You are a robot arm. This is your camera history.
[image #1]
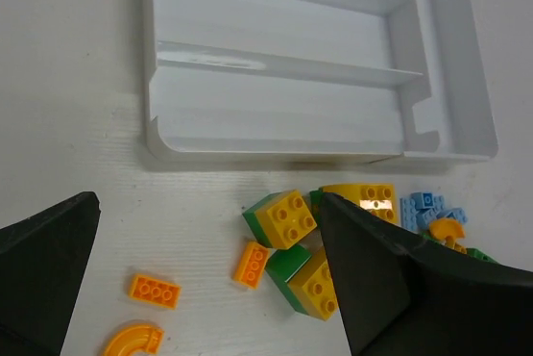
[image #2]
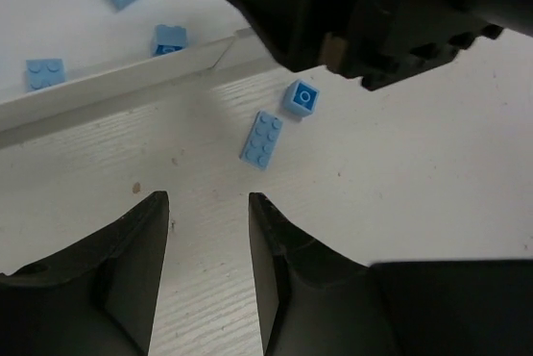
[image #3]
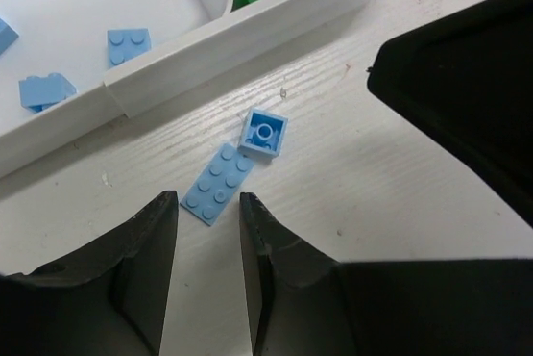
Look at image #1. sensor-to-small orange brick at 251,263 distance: 0.278 m
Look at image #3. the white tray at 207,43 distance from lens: 0.123 m
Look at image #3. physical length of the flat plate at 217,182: 0.032 m
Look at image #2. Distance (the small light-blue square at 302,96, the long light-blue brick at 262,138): 0.036 m
